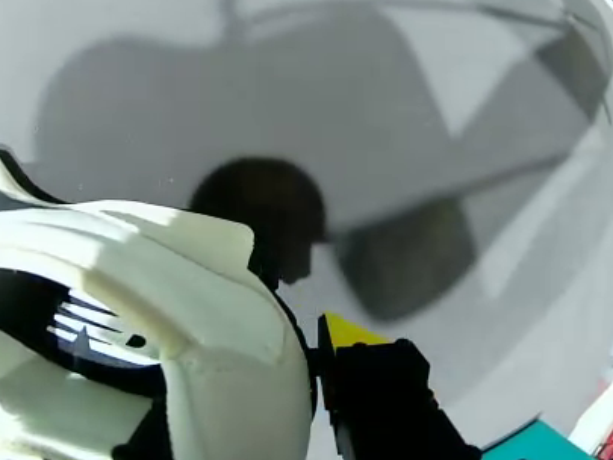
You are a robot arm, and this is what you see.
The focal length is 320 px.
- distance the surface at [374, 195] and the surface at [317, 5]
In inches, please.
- ~4.5 in
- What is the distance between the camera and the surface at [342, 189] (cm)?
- 17.1 cm, roughly.
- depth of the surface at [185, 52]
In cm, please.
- The camera is 13.8 cm from the surface at [185, 52].
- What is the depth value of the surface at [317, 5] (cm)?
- Depth: 14.8 cm.
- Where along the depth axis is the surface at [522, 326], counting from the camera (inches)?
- I'd estimate 9.3 in.
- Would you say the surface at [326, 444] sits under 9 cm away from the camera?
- Nope.
